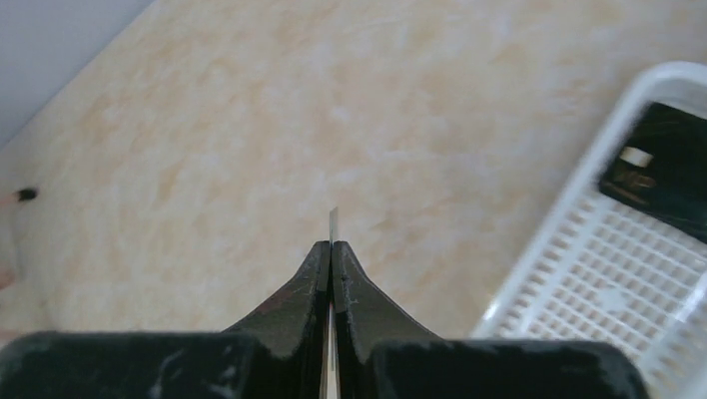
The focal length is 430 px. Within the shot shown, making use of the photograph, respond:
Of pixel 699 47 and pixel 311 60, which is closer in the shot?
pixel 699 47

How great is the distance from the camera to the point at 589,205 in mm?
285

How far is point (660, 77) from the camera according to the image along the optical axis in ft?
0.80

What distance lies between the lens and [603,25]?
0.29 metres

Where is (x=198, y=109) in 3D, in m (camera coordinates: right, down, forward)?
(-0.180, -0.105, 0.493)

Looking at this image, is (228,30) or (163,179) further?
(163,179)

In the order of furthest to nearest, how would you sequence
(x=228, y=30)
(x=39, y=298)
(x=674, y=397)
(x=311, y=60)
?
(x=39, y=298), (x=228, y=30), (x=311, y=60), (x=674, y=397)

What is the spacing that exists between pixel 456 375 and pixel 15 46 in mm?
743

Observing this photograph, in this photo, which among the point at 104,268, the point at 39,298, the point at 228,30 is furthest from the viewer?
the point at 39,298

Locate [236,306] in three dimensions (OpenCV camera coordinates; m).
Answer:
(-0.119, 0.109, 0.438)

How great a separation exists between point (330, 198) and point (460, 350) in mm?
360

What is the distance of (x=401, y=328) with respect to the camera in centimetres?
7.8

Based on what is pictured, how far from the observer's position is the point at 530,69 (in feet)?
1.03

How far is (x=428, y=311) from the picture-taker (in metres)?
0.34

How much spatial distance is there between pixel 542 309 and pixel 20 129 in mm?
849

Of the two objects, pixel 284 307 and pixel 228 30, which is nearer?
pixel 284 307

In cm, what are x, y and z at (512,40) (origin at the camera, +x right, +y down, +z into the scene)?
(11.9, -11.9, 32.2)

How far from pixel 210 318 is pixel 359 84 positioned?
286mm

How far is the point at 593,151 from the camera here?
10.52 inches

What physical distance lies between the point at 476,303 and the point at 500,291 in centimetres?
2.6

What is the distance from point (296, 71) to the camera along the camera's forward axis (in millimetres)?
424

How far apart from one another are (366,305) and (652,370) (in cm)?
25.6

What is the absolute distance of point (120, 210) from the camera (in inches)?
21.76
